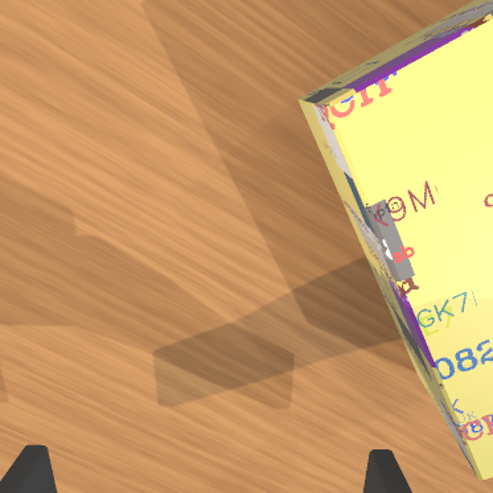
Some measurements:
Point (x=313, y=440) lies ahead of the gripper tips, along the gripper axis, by 3 cm.
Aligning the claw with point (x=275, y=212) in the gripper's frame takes 2 cm to the right and 7 cm up.
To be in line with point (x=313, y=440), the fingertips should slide 4 cm to the right.
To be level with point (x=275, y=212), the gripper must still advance 3 cm.
